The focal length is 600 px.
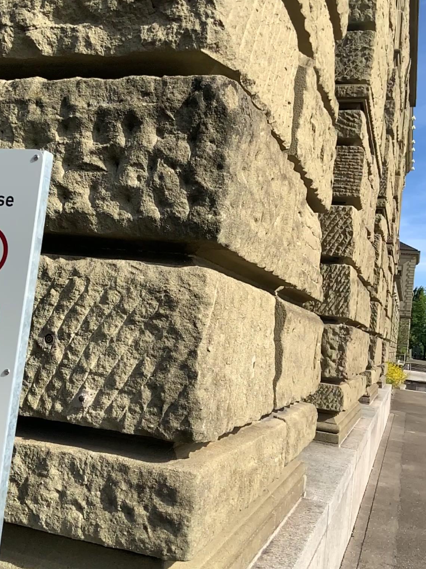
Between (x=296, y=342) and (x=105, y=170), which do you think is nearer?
(x=105, y=170)

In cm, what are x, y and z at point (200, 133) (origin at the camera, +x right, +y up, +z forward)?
(-3, 39, 156)

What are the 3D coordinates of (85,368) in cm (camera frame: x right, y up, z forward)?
(-34, -22, 158)

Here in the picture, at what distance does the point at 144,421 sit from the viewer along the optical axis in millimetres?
1523

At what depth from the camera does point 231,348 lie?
1.78 metres

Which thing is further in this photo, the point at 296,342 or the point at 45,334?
the point at 296,342

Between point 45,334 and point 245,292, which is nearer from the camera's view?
point 45,334

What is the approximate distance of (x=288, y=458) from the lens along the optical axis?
2646 mm

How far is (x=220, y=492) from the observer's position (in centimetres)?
183

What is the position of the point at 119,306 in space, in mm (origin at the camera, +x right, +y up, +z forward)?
(-245, -56, 1568)

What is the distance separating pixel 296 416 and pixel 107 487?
1416 mm

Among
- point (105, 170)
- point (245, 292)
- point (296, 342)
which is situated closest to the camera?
point (105, 170)

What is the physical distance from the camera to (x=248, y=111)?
171 centimetres

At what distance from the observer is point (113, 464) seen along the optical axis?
4.85 ft

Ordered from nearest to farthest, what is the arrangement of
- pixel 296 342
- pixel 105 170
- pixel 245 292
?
pixel 105 170, pixel 245 292, pixel 296 342

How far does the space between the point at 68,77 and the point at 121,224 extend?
53 centimetres

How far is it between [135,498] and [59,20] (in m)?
1.34

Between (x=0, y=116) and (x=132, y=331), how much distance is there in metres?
0.77

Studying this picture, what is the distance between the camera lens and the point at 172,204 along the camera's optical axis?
5.10 feet

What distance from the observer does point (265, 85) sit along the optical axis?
2.03 m

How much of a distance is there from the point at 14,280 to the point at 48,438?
0.45 meters

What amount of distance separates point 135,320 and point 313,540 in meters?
1.53

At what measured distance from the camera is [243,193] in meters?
1.73
